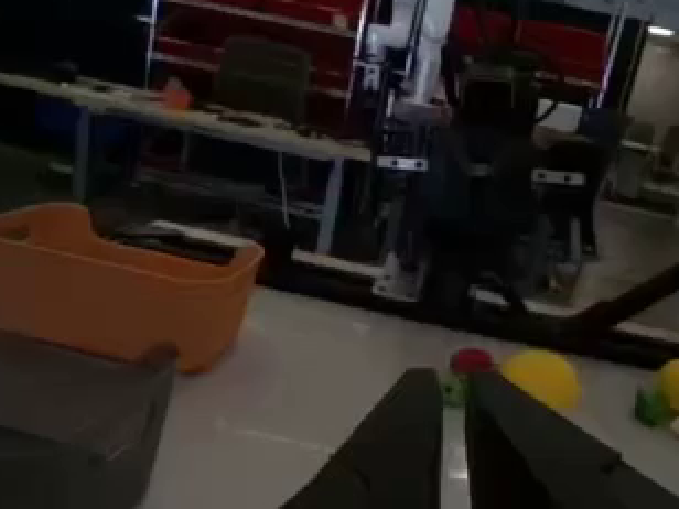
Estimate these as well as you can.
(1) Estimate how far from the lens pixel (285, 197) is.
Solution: The camera is 331.2 cm from pixel (285, 197).
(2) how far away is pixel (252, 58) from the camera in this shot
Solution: Its depth is about 332.9 cm.
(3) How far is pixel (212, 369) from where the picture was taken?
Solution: Somewhere near 58.3 cm.
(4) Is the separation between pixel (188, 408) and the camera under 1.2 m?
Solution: yep
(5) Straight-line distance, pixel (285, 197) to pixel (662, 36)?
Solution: It's about 228.5 cm.
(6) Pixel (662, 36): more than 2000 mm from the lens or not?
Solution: yep
